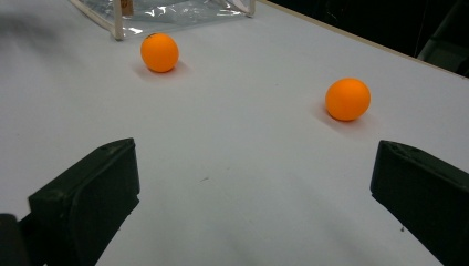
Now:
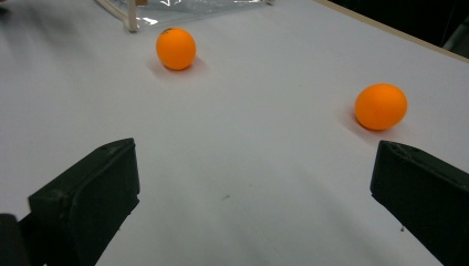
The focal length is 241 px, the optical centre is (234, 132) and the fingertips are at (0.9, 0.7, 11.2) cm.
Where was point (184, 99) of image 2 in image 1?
[167, 97]
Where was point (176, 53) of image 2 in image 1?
[160, 56]
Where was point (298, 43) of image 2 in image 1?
[275, 49]
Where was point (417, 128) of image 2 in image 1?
[380, 117]
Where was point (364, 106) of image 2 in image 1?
[333, 100]
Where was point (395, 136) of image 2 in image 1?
[363, 126]
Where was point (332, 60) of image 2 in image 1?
[306, 63]
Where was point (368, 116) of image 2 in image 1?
[338, 109]
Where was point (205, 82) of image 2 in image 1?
[187, 83]
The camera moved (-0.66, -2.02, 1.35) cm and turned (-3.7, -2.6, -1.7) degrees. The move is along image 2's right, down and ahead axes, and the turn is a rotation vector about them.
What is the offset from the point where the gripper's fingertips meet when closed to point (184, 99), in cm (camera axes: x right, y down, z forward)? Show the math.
Match in image 1: (167, 97)
Lens distortion: small
Without the rotation = (167, 97) rotated by (3.7, 2.6, 1.7) degrees = (179, 80)
Shift in y = 80 - 99 = -19 px
Pixels from centre = 80 - 132 = -52 px
Depth = (focal length × move down - pixels from centre × move ahead) / shift = (241 × (-2.02) - (-52) × 1.35) / (-19) = (-486.82 - (-70.2)) / (-19) = -416.62 / (-19) = 21.9 cm
Right of the camera = (x - centre x) × depth / focal length = (184 - 234) × 21.9 / 241 = -4.5 cm
Down from the camera = (y - centre y) × depth / focal length = (99 - 132) × 21.9 / 241 = -3.0 cm
From the fingertips = (right, down, depth) - fingertips = (-4.5, -3.0, 21.9) - (0.9, 0.7, 11.2) = (-5.4, -3.7, 10.7) cm
Between the fingers? no
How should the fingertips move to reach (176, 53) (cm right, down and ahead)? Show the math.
Match in image 1: (160, 56)
Lens distortion: small
Without the rotation = (160, 56) rotated by (3.7, 2.6, 1.7) degrees = (173, 38)
Shift in y = 38 - 53 = -15 px
Pixels from centre = 38 - 132 = -94 px
Depth = (focal length × move down - pixels from centre × move ahead) / shift = (241 × (-2.02) - (-94) × 1.35) / (-15) = (-486.82 - (-126.9)) / (-15) = -359.92 / (-15) = 24.0 cm
Right of the camera = (x - centre x) × depth / focal length = (176 - 234) × 24.0 / 241 = -5.8 cm
Down from the camera = (y - centre y) × depth / focal length = (53 - 132) × 24.0 / 241 = -7.9 cm
From the fingertips = (right, down, depth) - fingertips = (-5.8, -7.9, 24.0) - (0.9, 0.7, 11.2) = (-6.7, -8.6, 12.8) cm
Between the fingers? no
